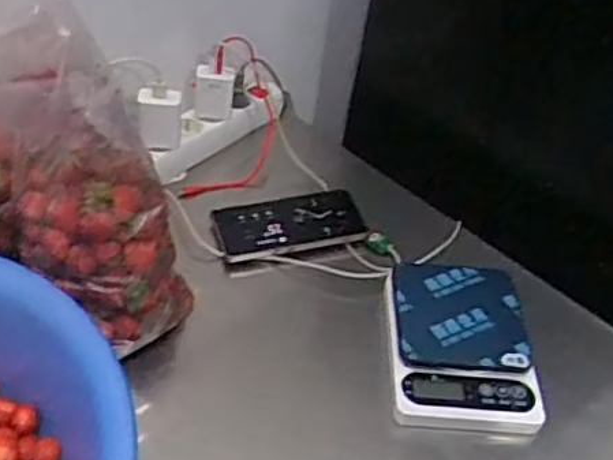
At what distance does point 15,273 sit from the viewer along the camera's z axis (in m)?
0.614

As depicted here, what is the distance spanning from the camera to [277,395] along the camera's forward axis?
28.41 inches

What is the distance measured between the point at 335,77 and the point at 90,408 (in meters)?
0.602

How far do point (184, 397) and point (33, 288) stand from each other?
0.574 ft

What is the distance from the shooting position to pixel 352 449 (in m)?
0.684

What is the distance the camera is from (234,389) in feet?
2.357

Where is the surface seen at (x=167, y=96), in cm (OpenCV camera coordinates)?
(-15.5, -14.9, 84.9)

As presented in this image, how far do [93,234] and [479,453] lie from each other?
15.57 inches

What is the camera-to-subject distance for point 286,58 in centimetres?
94.7

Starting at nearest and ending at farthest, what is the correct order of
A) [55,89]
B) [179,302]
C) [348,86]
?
[55,89]
[179,302]
[348,86]

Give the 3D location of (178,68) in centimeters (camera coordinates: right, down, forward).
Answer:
(-16.6, -20.8, 98.4)

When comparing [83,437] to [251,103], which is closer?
[83,437]

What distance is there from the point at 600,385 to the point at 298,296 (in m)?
0.313

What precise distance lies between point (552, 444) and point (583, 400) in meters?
0.065

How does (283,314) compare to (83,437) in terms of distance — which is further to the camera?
(283,314)

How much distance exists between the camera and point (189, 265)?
2.569ft

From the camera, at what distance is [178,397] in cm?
69.8

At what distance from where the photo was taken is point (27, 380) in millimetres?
634

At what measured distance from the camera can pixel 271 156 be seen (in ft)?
2.941

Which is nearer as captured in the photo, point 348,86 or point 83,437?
point 83,437

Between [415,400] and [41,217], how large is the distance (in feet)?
1.198

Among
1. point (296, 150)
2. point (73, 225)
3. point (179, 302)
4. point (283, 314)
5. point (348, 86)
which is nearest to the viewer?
point (73, 225)

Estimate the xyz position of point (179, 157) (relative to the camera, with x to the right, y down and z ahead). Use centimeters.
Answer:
(-14.8, -8.5, 89.2)
